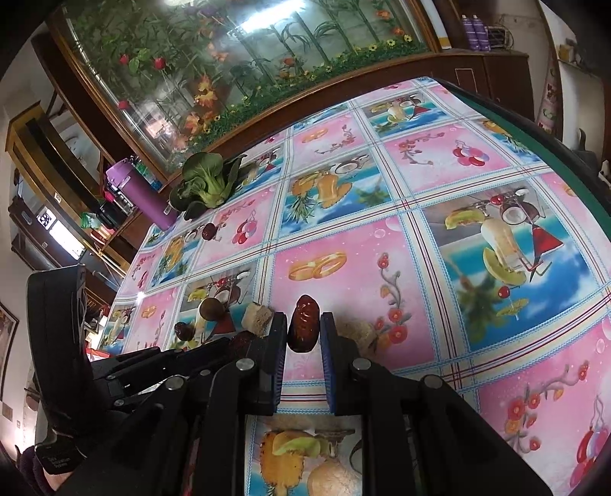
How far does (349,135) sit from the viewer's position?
33.6cm

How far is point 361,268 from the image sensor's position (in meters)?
0.177

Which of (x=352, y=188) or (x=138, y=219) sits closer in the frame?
(x=352, y=188)

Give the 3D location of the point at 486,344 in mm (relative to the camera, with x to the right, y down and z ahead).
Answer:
(106, 50, 98)

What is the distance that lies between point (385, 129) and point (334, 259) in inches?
9.60

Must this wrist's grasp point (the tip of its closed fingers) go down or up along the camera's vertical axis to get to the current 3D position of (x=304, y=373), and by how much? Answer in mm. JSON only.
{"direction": "down", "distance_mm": 42}

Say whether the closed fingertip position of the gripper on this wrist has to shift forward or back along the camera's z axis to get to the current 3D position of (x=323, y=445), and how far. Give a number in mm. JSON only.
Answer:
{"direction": "back", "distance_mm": 22}

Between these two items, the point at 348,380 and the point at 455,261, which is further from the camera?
the point at 455,261

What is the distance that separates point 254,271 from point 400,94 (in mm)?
403

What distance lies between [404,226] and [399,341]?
9.6 centimetres

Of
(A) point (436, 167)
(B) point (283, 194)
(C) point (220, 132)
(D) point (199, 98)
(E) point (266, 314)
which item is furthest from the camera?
(C) point (220, 132)

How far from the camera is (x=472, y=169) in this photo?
17.7cm

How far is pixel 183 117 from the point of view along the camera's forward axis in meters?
1.041

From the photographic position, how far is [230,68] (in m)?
0.878

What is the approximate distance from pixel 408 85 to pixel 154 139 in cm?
145.2

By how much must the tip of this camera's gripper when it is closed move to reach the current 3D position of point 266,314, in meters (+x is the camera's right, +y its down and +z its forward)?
(-0.030, 0.008, 0.053)

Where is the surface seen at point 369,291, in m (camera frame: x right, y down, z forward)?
(0.047, 0.024, 0.162)

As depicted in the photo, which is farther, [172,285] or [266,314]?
[172,285]

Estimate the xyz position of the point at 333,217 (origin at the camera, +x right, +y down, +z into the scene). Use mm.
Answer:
(31, -40, 230)

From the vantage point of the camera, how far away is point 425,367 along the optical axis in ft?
0.366

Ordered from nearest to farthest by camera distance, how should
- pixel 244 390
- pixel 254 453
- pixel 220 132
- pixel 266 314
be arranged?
pixel 244 390 < pixel 254 453 < pixel 266 314 < pixel 220 132

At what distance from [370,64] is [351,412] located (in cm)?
132.4

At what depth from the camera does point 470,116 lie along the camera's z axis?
23.0 centimetres

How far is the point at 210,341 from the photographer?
20.7 centimetres

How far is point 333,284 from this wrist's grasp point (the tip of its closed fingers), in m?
0.059

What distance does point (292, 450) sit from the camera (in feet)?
0.366

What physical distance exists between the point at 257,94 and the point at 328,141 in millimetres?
982
